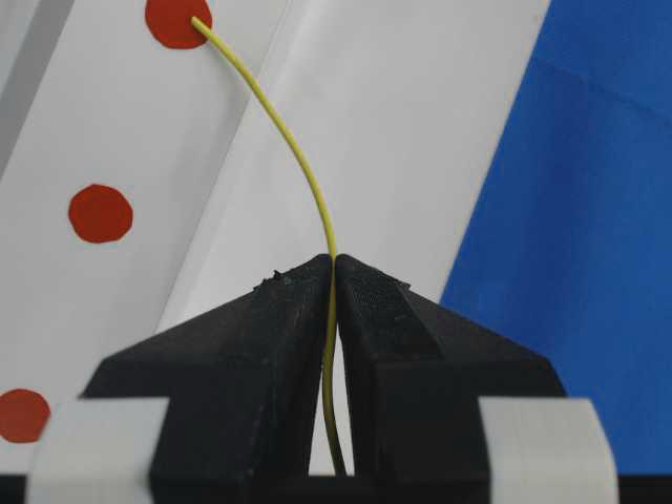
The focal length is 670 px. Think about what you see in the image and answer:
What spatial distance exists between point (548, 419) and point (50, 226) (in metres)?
0.152

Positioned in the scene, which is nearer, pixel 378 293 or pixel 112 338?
pixel 378 293

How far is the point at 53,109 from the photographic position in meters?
0.180

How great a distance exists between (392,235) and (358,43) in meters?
0.066

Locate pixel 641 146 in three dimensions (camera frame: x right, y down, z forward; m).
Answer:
(0.119, -0.038, 0.250)

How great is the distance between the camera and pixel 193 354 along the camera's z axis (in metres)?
0.080

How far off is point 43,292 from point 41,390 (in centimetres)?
2.8

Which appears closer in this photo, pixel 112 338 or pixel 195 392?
pixel 195 392

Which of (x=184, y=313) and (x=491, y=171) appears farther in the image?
(x=491, y=171)

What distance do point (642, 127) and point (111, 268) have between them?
197mm

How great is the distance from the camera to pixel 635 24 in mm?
248

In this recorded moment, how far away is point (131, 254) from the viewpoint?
7.34 inches

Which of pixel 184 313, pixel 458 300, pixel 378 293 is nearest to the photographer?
pixel 378 293

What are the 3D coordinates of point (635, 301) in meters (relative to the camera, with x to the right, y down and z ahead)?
(0.118, 0.021, 0.252)

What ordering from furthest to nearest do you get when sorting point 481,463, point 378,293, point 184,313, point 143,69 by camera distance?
point 184,313 > point 143,69 > point 378,293 > point 481,463

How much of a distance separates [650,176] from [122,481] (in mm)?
242

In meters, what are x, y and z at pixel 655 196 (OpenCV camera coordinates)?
(0.126, -0.019, 0.252)

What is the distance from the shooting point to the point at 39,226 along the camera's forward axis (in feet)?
0.593

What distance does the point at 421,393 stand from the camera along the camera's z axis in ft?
0.234

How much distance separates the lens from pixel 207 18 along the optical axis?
0.609 feet

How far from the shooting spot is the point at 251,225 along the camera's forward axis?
219 mm

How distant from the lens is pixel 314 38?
8.67 inches
